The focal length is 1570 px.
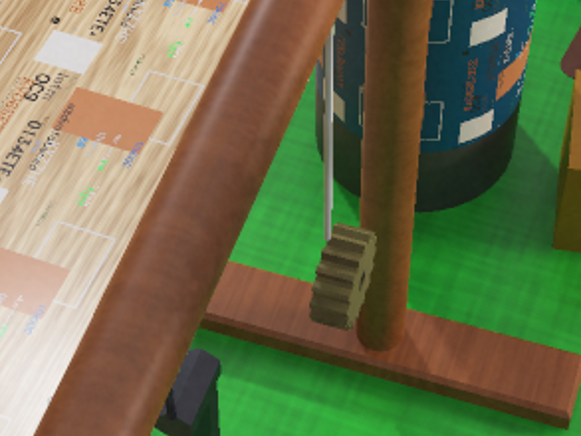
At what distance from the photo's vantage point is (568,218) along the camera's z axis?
63.9cm

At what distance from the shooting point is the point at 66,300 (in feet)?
5.141

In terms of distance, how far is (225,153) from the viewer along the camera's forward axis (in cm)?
31.2

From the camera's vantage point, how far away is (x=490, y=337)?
616mm

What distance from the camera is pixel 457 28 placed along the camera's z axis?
58.2 centimetres

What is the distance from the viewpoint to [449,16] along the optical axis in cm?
57.6

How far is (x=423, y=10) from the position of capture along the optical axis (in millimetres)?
469

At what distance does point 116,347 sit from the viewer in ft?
0.932

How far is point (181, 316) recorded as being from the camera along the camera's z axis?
29.3 centimetres

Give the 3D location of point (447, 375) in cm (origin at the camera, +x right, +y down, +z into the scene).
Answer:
(6.1, 6.1, 60.5)
